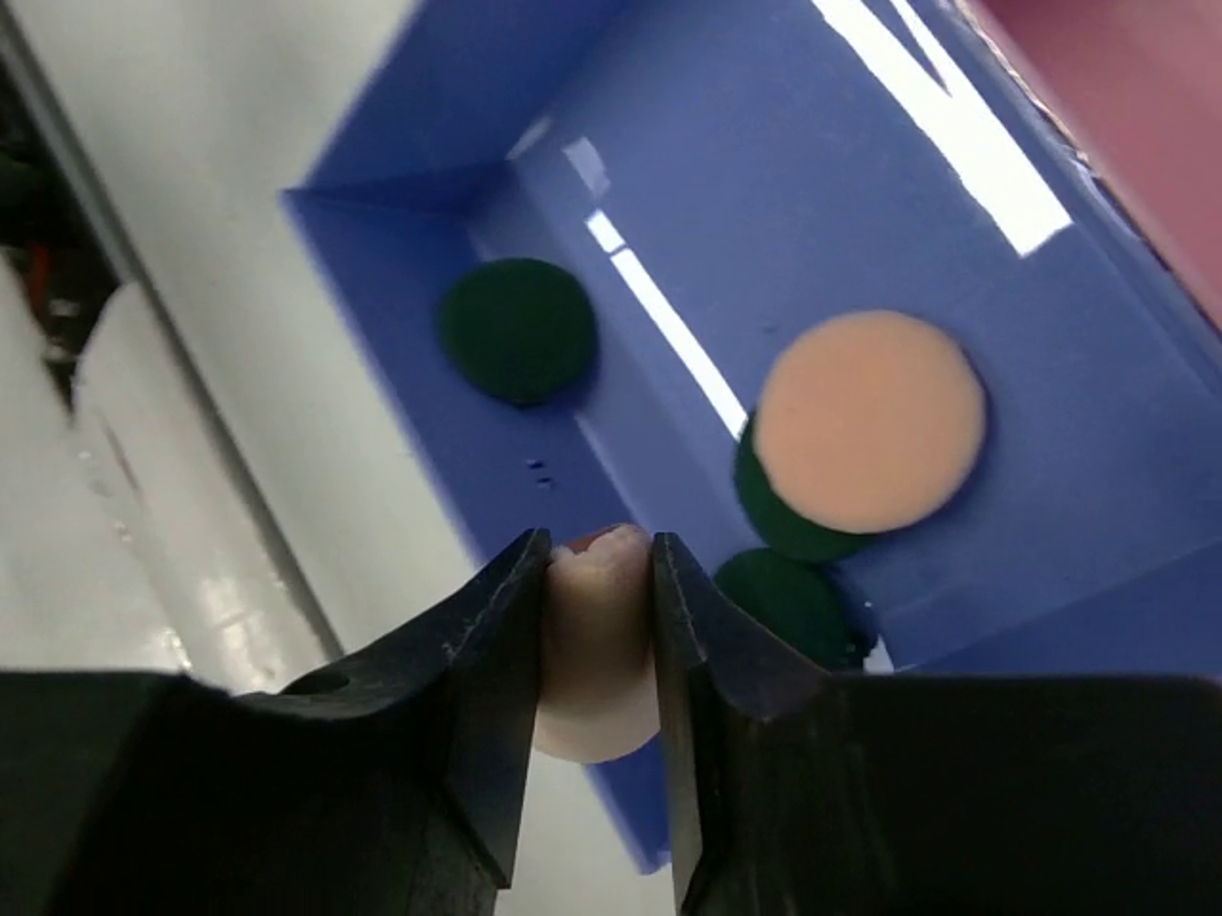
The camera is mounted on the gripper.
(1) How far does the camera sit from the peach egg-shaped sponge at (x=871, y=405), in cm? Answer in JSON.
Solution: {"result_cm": 19.4}
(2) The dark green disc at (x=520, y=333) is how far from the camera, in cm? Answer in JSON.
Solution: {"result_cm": 24.8}
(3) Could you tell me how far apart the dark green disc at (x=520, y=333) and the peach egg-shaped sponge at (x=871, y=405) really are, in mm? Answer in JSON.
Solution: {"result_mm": 116}
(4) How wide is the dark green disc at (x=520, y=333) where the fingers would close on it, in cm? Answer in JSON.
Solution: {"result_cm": 5.1}
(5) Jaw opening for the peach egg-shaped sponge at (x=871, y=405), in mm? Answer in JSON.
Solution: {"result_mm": 58}
